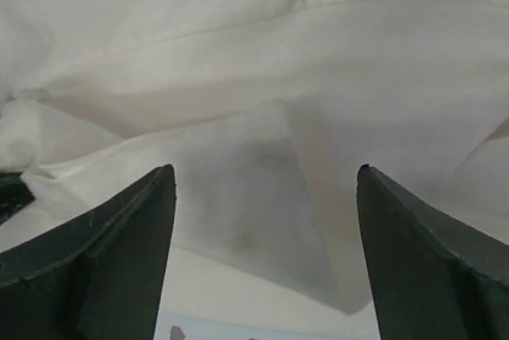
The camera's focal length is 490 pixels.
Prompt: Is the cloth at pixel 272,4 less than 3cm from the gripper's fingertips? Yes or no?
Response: no

